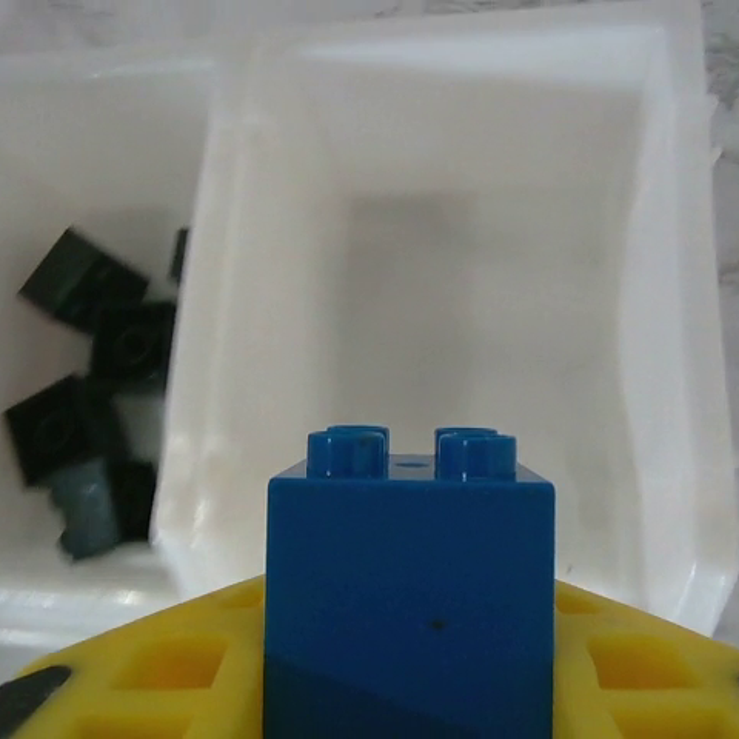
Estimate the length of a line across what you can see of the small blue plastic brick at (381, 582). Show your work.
Actual span ≈ 3.1 cm
Endpoints: (267, 582), (553, 582)
Span in pixels = 553 − 267 = 286 px
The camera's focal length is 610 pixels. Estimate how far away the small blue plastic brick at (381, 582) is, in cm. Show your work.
Distance = focal length × actual span / span in pixels = 610 × 3.1 / 286 = 6.6 cm
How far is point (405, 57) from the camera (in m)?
0.166
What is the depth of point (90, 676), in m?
0.062
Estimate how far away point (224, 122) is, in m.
0.167
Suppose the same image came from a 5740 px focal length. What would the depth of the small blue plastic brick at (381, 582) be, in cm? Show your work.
Distance = focal length × actual span / span in pixels = 5740 × 3.1 / 286 = 62.2 cm
